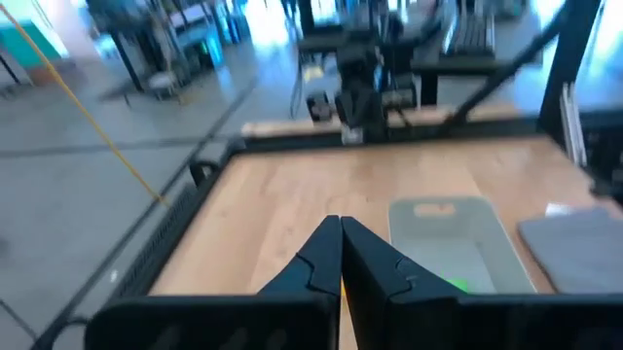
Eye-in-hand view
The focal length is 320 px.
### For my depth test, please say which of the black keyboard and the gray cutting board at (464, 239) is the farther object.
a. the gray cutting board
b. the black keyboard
b

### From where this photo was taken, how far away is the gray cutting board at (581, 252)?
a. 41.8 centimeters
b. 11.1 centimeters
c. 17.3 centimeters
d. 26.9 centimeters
a

